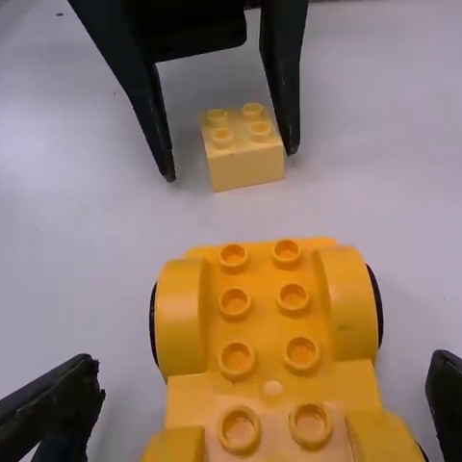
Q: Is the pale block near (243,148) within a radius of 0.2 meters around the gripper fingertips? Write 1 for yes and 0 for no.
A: 1
